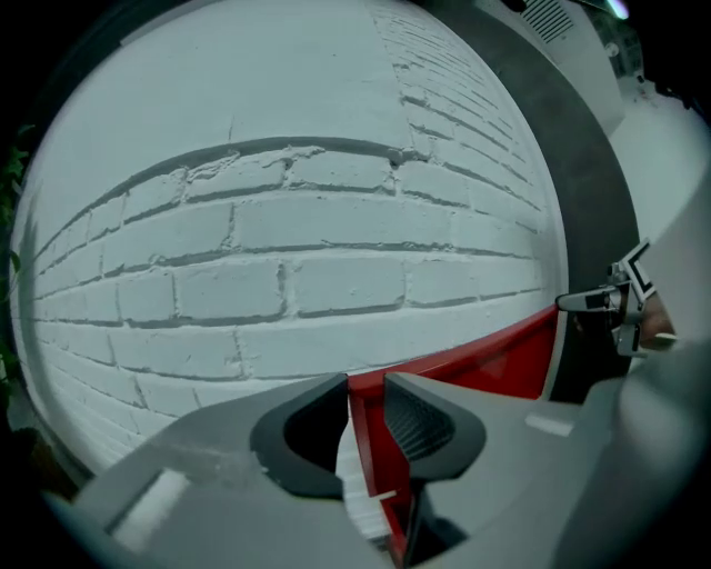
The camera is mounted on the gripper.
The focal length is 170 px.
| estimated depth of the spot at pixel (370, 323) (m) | 0.166 |
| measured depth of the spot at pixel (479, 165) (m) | 0.205 |
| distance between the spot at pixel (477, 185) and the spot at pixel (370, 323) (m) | 0.260 |
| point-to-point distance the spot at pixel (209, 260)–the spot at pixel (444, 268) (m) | 0.252 |
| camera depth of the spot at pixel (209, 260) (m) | 0.129 |
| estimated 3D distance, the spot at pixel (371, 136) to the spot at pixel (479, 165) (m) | 0.192 |
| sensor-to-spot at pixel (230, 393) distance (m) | 0.133 |
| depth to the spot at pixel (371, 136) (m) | 0.158 |
